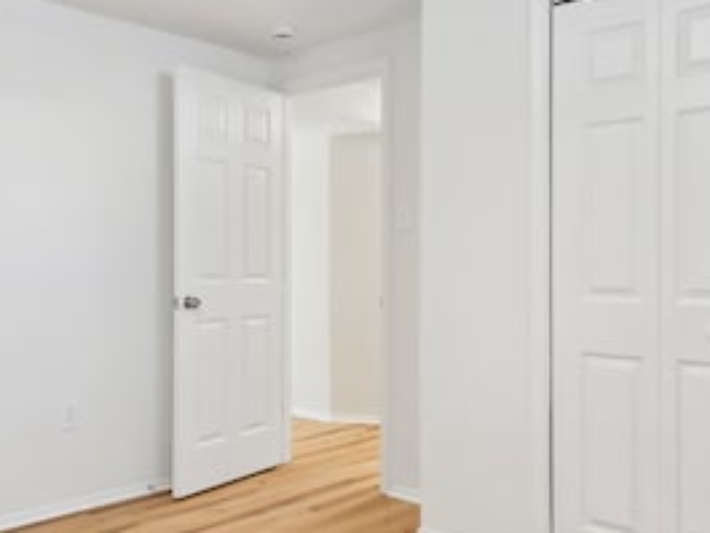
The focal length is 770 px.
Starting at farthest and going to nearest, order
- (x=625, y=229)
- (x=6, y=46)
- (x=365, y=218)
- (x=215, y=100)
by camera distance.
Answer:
(x=365, y=218), (x=215, y=100), (x=6, y=46), (x=625, y=229)

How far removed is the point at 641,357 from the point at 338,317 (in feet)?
12.2

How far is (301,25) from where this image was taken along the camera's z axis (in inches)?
155

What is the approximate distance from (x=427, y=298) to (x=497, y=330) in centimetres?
37

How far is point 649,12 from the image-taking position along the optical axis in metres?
2.64

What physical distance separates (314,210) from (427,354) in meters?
3.30

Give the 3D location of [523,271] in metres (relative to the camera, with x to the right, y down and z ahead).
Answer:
(0.65, 0.02, 2.94)

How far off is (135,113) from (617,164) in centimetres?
244

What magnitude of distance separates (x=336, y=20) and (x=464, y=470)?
227 centimetres

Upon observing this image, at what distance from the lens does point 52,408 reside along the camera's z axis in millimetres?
3630

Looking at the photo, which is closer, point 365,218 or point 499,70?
point 499,70

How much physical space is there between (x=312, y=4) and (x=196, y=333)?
173cm

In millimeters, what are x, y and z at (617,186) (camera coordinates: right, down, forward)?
(934, -288, 2711)

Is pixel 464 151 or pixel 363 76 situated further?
pixel 363 76

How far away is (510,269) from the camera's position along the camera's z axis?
2.99 meters

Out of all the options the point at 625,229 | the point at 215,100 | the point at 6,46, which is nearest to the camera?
the point at 625,229

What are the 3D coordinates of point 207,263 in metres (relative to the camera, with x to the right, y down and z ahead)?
(-0.77, -0.02, 4.03)

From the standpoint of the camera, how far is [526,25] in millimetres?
2923

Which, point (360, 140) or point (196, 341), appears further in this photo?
point (360, 140)

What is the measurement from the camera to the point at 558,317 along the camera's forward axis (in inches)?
113

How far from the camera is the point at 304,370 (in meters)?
6.32

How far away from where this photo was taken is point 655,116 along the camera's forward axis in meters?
2.62

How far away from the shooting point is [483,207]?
10.1 ft
